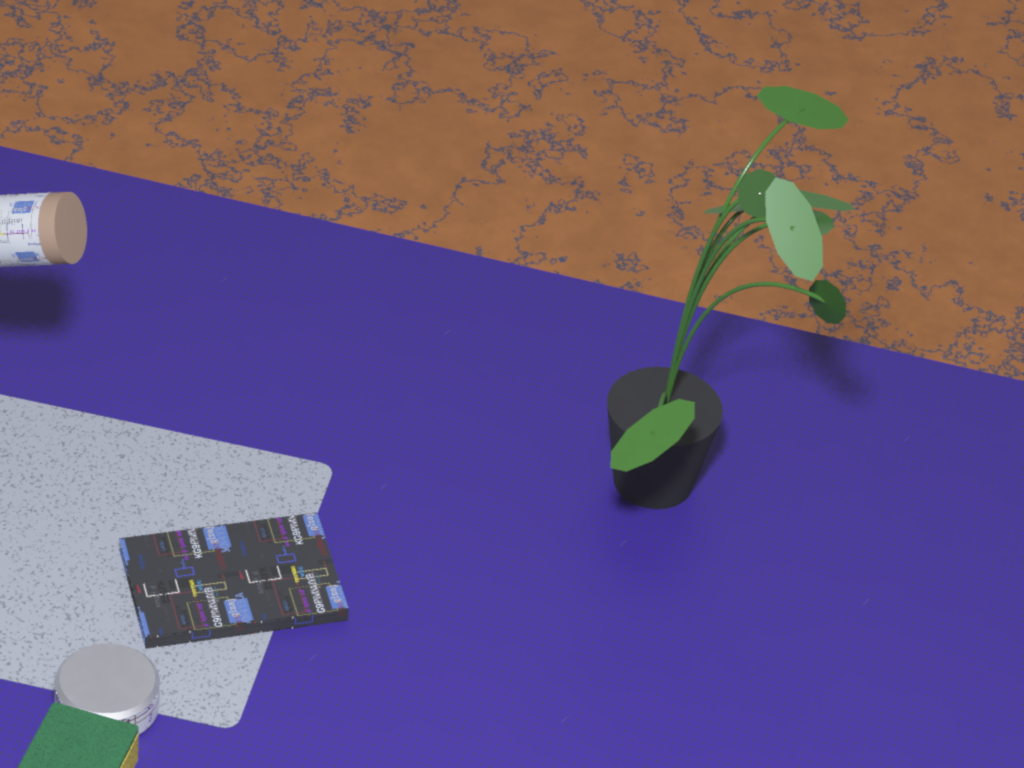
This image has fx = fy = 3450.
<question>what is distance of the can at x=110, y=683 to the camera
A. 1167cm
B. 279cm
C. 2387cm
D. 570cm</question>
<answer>B. 279cm</answer>
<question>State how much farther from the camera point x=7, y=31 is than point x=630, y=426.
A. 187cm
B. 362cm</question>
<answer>A. 187cm</answer>
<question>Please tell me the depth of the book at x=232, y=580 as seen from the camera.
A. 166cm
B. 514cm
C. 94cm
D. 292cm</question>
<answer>D. 292cm</answer>
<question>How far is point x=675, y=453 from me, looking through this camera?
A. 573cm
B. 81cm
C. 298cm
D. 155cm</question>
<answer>C. 298cm</answer>
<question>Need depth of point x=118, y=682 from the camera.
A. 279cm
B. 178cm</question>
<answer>A. 279cm</answer>
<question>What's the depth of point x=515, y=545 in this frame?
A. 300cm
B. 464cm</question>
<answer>A. 300cm</answer>
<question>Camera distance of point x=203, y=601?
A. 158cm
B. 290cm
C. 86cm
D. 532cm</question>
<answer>B. 290cm</answer>
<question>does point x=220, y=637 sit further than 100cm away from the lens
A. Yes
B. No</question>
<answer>A. Yes</answer>
